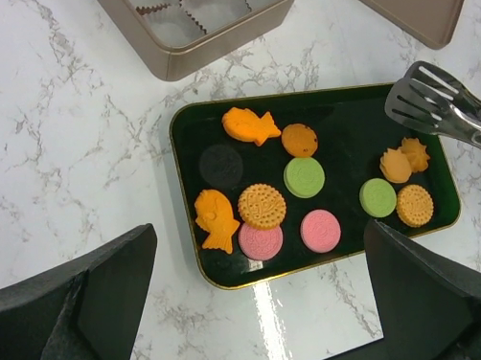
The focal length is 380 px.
If the orange cookie at (x=300, y=142) were exchanged with the round black cookie at (x=221, y=168), would the orange cookie at (x=300, y=142) have to travel rightward in the camera's view?

no

To push the orange cookie at (x=300, y=142) closer to the round black cookie at (x=221, y=168), which way in the camera image should the gripper shove it, left or right?

left

